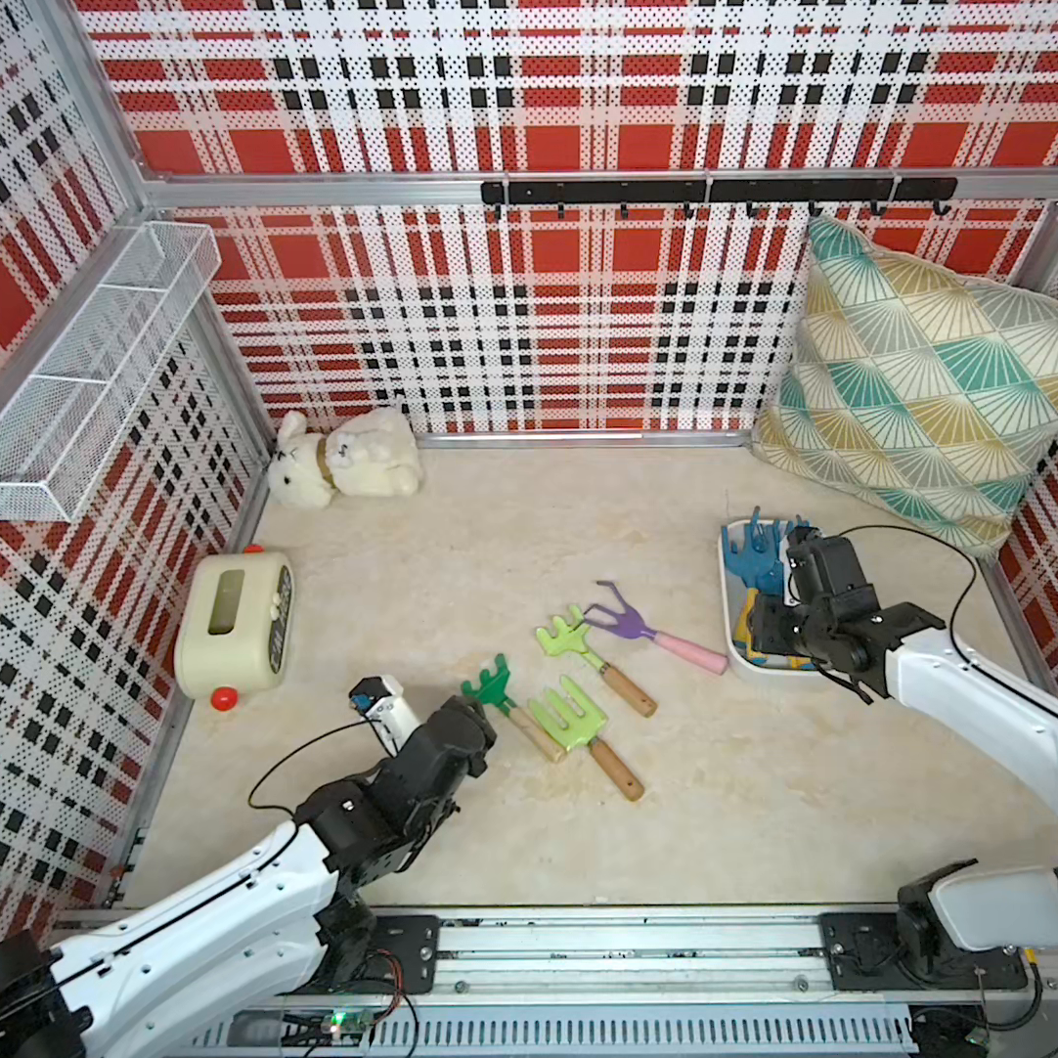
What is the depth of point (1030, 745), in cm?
48.7
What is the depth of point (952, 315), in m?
0.89
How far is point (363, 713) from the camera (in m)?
0.74
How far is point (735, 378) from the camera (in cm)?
122.2
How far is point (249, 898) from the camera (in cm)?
51.7
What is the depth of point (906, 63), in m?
0.82
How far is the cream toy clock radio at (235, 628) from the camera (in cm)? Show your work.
Edges: (235, 551), (235, 705)
Real size: about 20.7 cm
Size in pixels = 705 - 551 = 154 px
Focal length: about 720 px
Distance = focal length * real size / size in pixels = 720 * 20.7 / 154 = 96.8 cm
